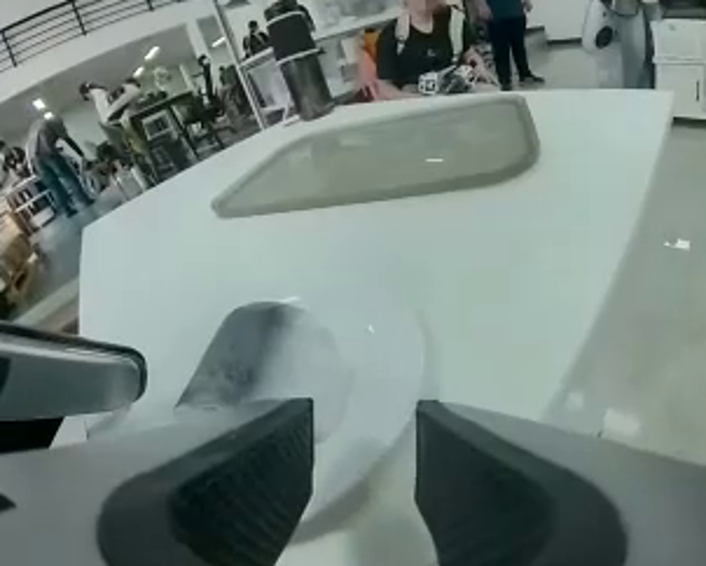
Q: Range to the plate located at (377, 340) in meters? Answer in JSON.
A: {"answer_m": 0.172}
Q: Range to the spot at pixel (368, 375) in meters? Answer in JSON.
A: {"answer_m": 0.156}
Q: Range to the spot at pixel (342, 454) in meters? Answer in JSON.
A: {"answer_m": 0.129}
